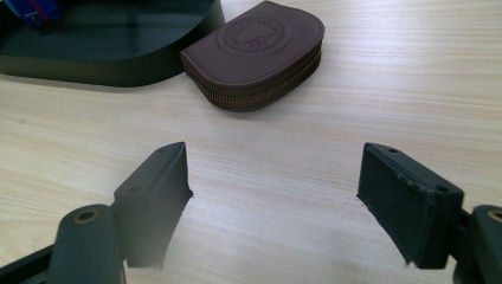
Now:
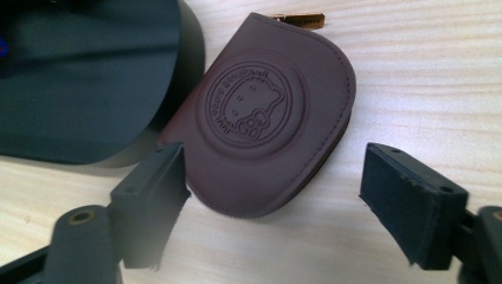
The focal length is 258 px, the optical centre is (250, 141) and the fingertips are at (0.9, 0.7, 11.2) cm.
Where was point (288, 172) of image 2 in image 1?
[276, 64]
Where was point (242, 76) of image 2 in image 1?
[252, 22]
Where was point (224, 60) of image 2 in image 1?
[242, 16]
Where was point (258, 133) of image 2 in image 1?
[258, 46]
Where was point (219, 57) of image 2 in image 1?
[238, 15]
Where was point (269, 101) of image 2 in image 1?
[268, 33]
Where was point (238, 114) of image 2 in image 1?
[246, 37]
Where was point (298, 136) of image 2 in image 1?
[285, 49]
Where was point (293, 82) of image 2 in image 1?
[285, 26]
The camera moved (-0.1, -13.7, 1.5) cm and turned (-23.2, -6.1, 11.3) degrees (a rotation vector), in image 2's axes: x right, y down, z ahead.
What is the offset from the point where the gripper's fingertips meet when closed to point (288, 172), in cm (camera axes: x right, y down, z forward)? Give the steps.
Same point in image 1: (276, 64)
Lens distortion: small
Corrected for the turn = (276, 64) rotated by (23.2, 6.1, -11.3) degrees = (282, -84)
Disparity in y = -84 - 172 = -256 px
Pixels from centre = -84 - 141 = -225 px
Depth = (focal length * move down - pixels from centre * move ahead) / disparity = (258 * (-13.7) - (-225) * 1.5) / (-256) = (-3534.6 - (-337.5)) / (-256) = -3197.1 / (-256) = 12.5 cm
Right of the camera = (x - centre x) * depth / focal length = (288 - 250) * 12.5 / 258 = 1.8 cm
Down from the camera = (y - centre y) * depth / focal length = (172 - 141) * 12.5 / 258 = 1.5 cm
From the fingertips = (right, down, depth) - fingertips = (1.8, 1.5, 12.5) - (0.9, 0.7, 11.2) = (0.9, 0.8, 1.3) cm
Is that point where the fingertips would close? maybe
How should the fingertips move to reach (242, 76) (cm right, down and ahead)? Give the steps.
Same point in image 1: (252, 22)
Lens distortion: small
Corrected for the turn = (252, 22) rotated by (23.2, 6.1, -11.3) degrees = (241, -145)
Disparity in y = -145 - 76 = -221 px
Pixels from centre = -145 - 141 = -286 px
Depth = (focal length * move down - pixels from centre * move ahead) / disparity = (258 * (-13.7) - (-286) * 1.5) / (-221) = (-3534.6 - (-429)) / (-221) = -3105.6 / (-221) = 14.1 cm
Right of the camera = (x - centre x) * depth / focal length = (242 - 250) * 14.1 / 258 = -0.4 cm
Down from the camera = (y - centre y) * depth / focal length = (76 - 141) * 14.1 / 258 = -3.6 cm
From the fingertips = (right, down, depth) - fingertips = (-0.4, -3.6, 14.1) - (0.9, 0.7, 11.2) = (-1.3, -4.3, 2.9) cm
Is that point where the fingertips would close? no
